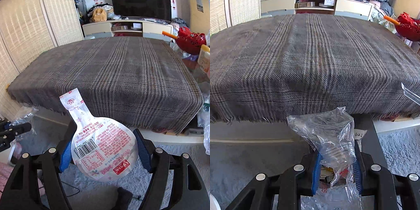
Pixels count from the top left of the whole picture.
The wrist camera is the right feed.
How far would I have to move to get from the black post located at column 366, row 132 to the point at column 354, row 99 in a straight line in cm? -> Close to 13.1 centimeters.
How far apart, point to point, are the plaid-covered table located at column 306, row 62 and the point at column 270, row 178 in cm? -> Roughly 21.4 centimeters in a straight line.
What's the camera's distance to the plaid-covered table located at column 306, row 62 in cm? -> Looks like 23.9 centimeters.
Where along the depth axis is the black post located at column 366, row 132, counting from the camera in cm? -> Roughly 34.5 centimeters.
Camera-to-point at column 299, row 187 range in cm? -> Approximately 6.3 centimeters.
How far would I have to move to get from the point at column 260, row 140 to the point at column 299, row 187 in a straight line in cm? -> 48.3 centimeters
